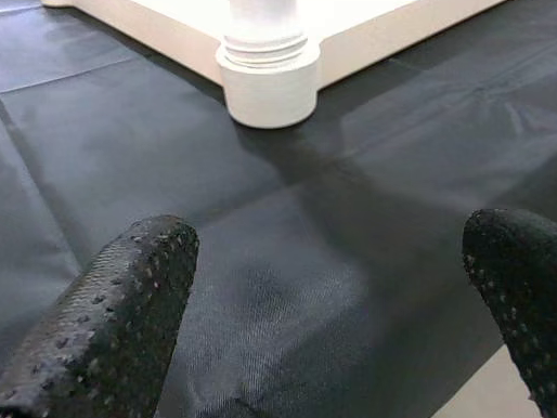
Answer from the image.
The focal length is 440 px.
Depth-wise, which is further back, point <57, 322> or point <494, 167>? Point <494, 167>
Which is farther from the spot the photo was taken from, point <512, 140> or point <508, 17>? Point <508, 17>
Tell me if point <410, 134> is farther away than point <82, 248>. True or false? True
